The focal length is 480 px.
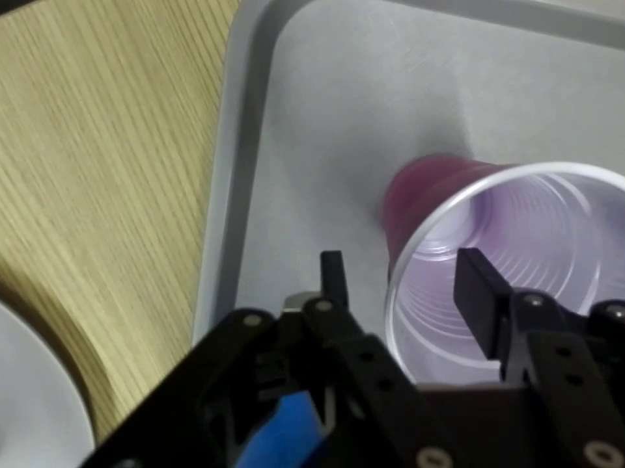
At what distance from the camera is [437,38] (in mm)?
233

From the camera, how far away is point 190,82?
0.790ft

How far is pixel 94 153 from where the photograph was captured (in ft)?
0.82

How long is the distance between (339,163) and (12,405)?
24.9cm

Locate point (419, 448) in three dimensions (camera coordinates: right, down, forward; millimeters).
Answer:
(16, 33, 72)

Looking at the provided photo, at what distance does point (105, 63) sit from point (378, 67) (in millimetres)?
135

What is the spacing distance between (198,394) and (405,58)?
198mm

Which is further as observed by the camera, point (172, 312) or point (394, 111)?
point (172, 312)

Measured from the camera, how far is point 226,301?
0.27 metres

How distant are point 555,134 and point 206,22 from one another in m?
0.19

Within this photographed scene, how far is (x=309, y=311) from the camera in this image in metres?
0.12

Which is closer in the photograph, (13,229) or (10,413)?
(13,229)

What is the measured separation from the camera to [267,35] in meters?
0.23

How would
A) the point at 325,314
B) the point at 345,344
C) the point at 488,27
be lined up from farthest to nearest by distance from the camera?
the point at 488,27
the point at 325,314
the point at 345,344

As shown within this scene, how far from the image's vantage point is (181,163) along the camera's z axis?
0.833 feet

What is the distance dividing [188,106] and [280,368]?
170 millimetres

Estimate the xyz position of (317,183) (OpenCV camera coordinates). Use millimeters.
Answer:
(3, -27, 256)

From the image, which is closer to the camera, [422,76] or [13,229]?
[422,76]

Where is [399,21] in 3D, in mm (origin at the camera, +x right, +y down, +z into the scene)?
(42, -103, 230)

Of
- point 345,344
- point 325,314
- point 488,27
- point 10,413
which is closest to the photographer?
point 345,344

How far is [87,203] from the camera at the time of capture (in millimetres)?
260

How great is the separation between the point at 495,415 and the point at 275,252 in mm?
188

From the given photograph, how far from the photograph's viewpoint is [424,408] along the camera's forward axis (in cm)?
8.1
